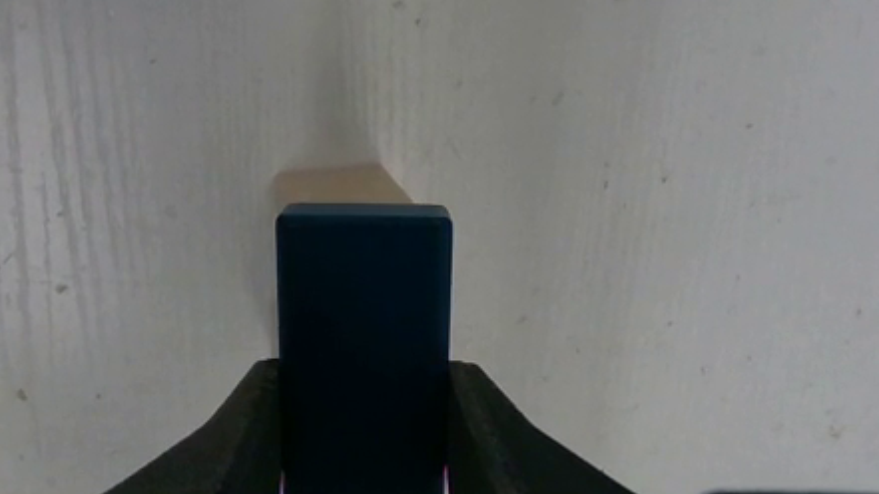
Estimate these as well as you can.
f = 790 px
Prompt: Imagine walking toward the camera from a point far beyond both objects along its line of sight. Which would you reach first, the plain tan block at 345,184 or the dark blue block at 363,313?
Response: the plain tan block

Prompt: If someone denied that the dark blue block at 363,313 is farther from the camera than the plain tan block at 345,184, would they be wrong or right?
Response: right

